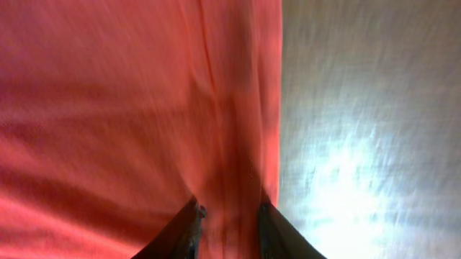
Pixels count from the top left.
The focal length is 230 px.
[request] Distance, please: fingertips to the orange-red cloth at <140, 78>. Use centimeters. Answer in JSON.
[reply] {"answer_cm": 6.2}
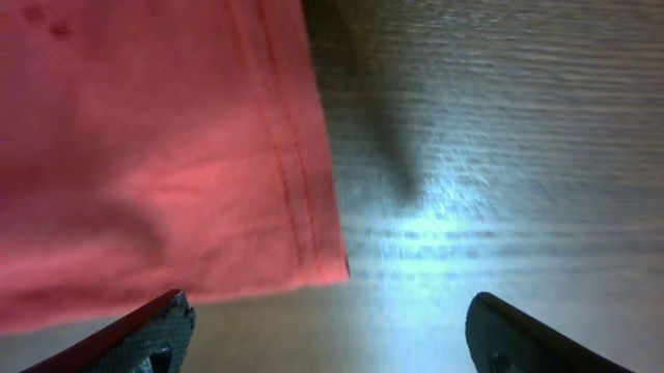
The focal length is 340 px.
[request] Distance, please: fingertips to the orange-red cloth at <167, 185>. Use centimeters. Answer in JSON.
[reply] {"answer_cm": 5.9}
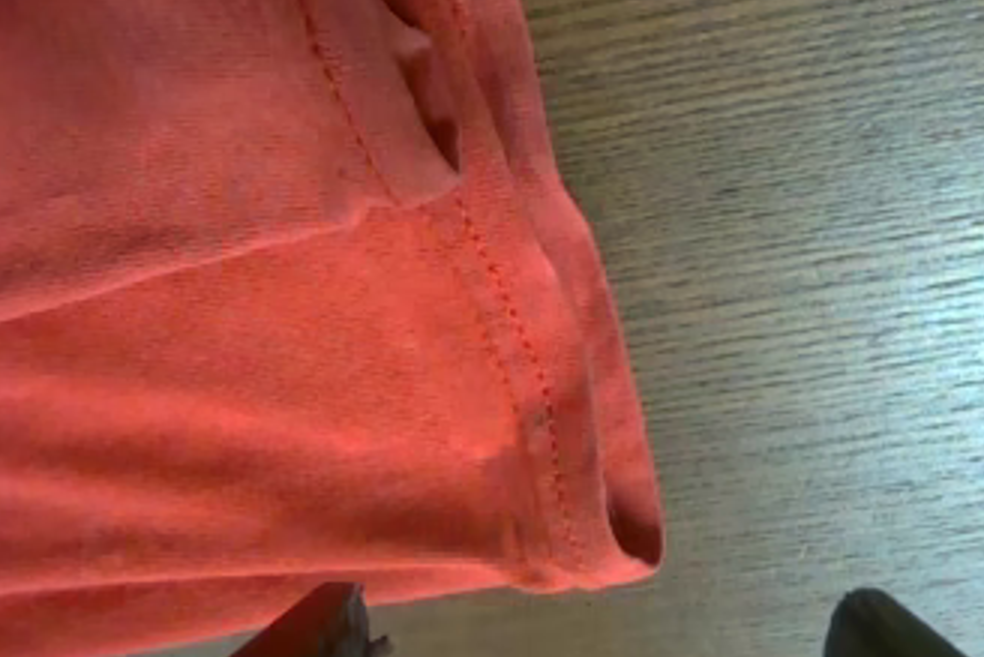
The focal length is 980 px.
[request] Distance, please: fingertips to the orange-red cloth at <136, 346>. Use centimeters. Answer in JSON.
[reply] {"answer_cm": 9.8}
